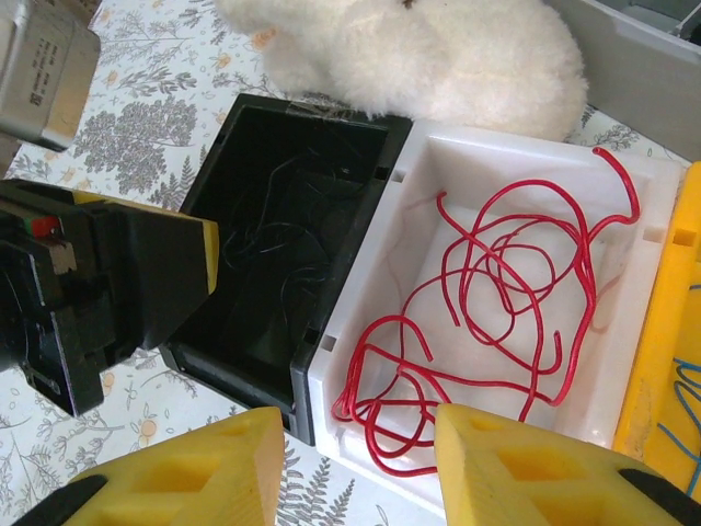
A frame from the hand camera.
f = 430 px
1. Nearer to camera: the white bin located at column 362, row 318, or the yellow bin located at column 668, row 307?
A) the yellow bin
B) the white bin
A
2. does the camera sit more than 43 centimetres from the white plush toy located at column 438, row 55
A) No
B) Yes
A
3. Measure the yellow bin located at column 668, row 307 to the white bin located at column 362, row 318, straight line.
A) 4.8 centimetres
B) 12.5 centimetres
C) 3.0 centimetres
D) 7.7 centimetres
B
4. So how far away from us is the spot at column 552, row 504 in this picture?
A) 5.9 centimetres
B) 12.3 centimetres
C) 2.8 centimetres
A
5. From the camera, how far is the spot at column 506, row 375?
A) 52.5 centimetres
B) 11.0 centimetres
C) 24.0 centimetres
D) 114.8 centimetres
C
